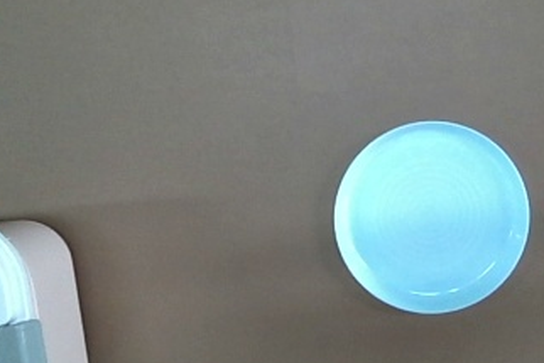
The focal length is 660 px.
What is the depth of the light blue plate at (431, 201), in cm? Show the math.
True size ≈ 18.3 cm
Opposite edges: (335, 217), (529, 217)
Size in pixels = 529 − 335 = 194 px
Distance = focal length × true size / size in pixels = 660 × 18.3 / 194 = 62.3 cm
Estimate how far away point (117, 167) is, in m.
0.630
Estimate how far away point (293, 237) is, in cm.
63.5
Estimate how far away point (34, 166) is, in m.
0.630
